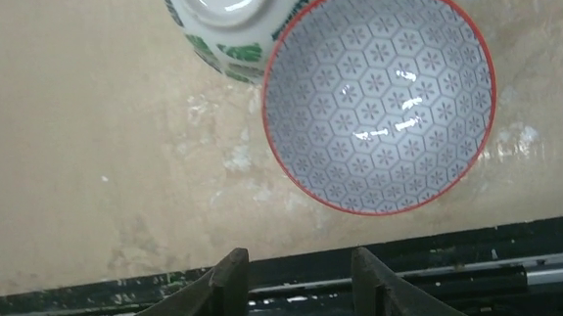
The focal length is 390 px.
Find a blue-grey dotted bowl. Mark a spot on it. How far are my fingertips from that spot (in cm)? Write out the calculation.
Where the fingertips would meet: at (299, 256), depth ≈ 15.0 cm
Blue-grey dotted bowl: at (379, 90), depth ≈ 20.9 cm
Ahead = object depth - fingertip depth = 20.9 - 15.0 = 5.9 cm
Right of the fingertips ≈ 4.3 cm
Down from the fingertips ≈ -8.4 cm
Total distance = sqrt(ahead^2 + right^2 + down^2) = sqrt(5.9^2 + 4.3^2 + (-8.4)^2) = 11.1 cm
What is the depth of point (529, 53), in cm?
21.7
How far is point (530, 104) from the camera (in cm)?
22.9
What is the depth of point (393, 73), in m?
0.203
